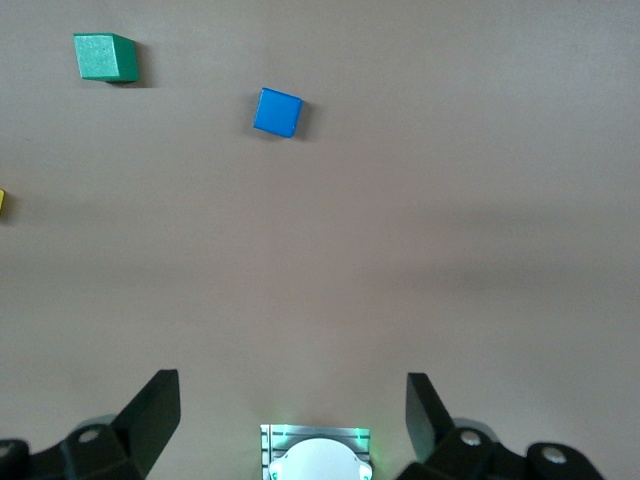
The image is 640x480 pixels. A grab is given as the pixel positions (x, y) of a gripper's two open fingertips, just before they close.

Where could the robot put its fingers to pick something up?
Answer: [[253, 105], [307, 121]]

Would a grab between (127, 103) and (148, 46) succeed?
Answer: No

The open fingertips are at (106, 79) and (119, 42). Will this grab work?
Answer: No

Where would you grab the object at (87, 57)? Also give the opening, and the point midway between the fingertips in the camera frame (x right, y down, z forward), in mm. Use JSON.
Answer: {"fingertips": [[89, 28], [132, 89]], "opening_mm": 84, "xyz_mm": [-267, -231, 486]}

